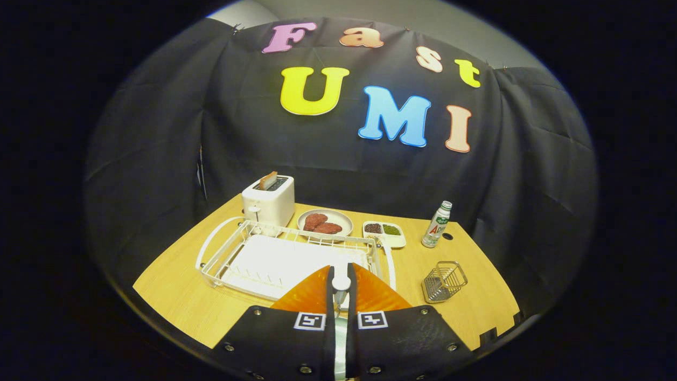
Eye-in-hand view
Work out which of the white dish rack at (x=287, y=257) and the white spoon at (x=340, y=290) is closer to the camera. white spoon
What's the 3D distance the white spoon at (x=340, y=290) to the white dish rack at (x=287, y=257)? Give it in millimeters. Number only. 390
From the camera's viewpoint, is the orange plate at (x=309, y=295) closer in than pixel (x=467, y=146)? yep
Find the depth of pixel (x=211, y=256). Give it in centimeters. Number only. 37.6
